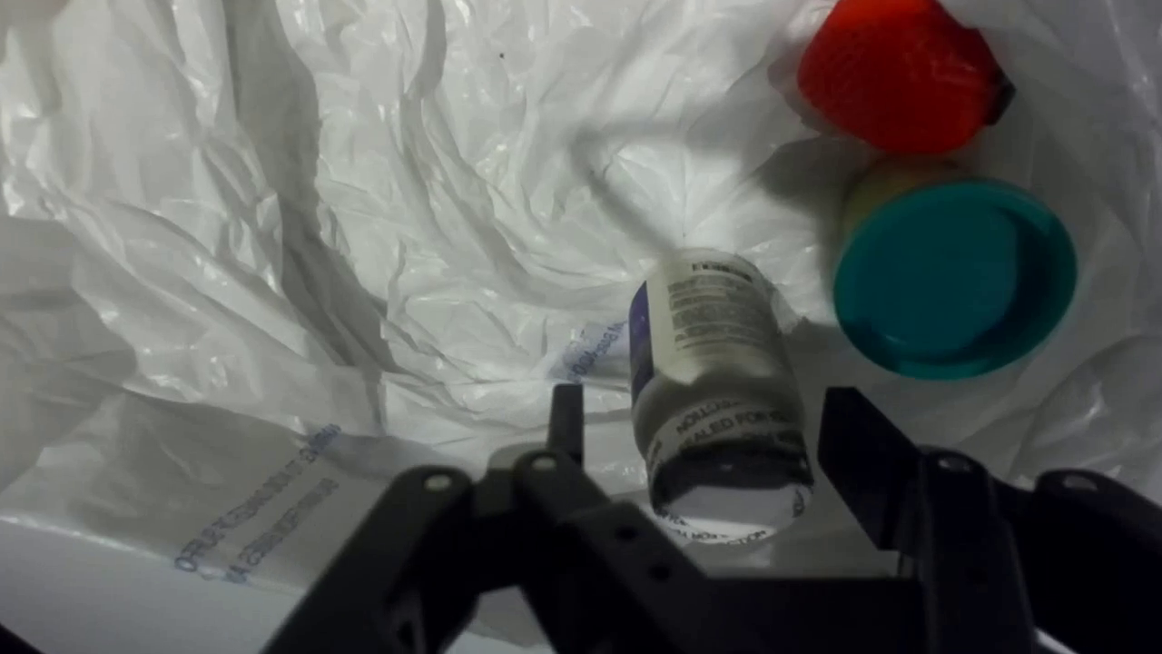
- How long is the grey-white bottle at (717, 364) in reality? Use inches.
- roughly 3.5 inches
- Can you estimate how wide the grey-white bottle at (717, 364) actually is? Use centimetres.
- roughly 4.4 centimetres
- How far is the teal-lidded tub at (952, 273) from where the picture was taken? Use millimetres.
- roughly 159 millimetres
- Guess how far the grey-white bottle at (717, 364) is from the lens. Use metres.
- roughly 0.173 metres
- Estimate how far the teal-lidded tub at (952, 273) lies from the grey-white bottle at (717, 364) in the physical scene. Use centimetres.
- roughly 6.0 centimetres
